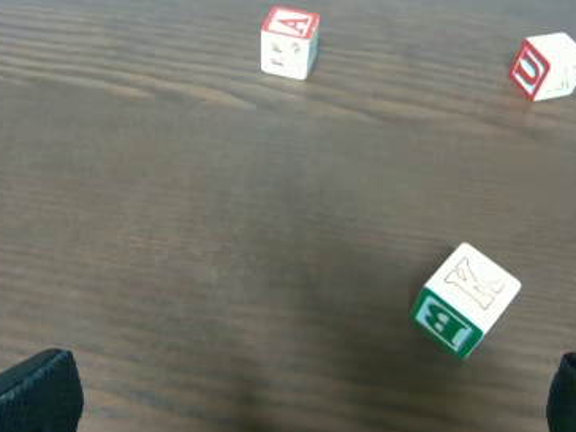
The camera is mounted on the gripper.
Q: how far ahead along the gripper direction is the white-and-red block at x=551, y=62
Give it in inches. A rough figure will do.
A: Around 10 inches to go.
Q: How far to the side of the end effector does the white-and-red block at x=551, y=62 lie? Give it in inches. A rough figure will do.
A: 6 inches to the right, roughly.
